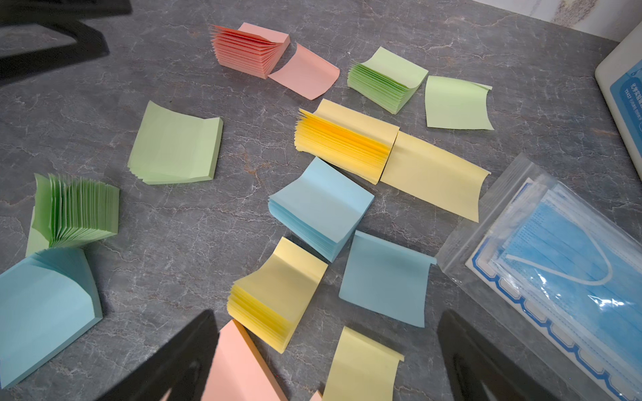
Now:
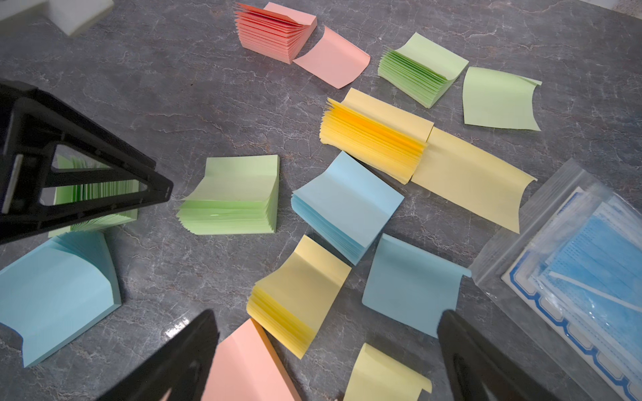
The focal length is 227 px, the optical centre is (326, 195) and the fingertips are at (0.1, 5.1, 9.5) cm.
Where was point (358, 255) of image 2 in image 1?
[335, 253]
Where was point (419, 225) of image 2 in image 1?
[389, 221]
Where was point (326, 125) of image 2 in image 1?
[300, 133]
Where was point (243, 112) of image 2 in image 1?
[222, 125]
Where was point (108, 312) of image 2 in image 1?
[89, 326]
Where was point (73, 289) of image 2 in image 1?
[52, 305]
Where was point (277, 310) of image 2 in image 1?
[259, 309]
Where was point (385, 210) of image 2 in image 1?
[358, 209]
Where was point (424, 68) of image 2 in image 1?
[388, 78]
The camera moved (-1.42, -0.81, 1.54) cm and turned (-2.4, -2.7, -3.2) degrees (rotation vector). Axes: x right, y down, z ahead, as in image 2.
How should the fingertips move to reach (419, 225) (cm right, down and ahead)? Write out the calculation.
In image 1: (389, 221)
Lens distortion: small
With the camera's turn undone = (389, 221) rotated by (2.4, 2.7, 3.2) degrees = (399, 216)
Parallax in x = 399 - 419 = -20 px
Pixels from centre = 399 - 326 = 73 px
Depth = (focal length * move right - pixels from centre * move ahead) / parallax = (227 * (-1.42) - 73 * 1.54) / (-20) = (-322.34 - 112.42) / (-20) = -434.76 / (-20) = 21.7 cm
Right of the camera ~ 8.8 cm
Down from the camera ~ 2.7 cm
From the fingertips = (right, down, depth) - fingertips = (8.8, 2.7, 21.7) - (0.1, 5.1, 9.5) = (8.7, -2.4, 12.2) cm
Is that point where the fingertips would close? no
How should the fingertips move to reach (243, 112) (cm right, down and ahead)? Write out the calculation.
In image 1: (222, 125)
Lens distortion: small
With the camera's turn undone = (222, 125) rotated by (2.4, 2.7, 3.2) degrees = (238, 111)
Parallax in x = 238 - 243 = -5 px, too small to triangulate
Depth by eye ~ 28.7 cm
Right of the camera ~ -10.6 cm
Down from the camera ~ -9.8 cm
From the fingertips = (right, down, depth) - fingertips = (-10.6, -9.8, 28.7) - (0.1, 5.1, 9.5) = (-10.7, -14.9, 19.2) cm
Is that point where the fingertips would close? no
